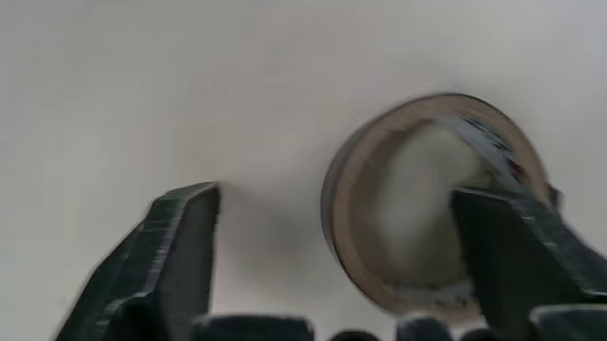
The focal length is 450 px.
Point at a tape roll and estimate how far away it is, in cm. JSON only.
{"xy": [410, 272], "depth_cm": 11.0}
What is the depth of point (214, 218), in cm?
10.2
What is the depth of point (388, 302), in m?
0.099
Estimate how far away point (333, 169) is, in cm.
10.2
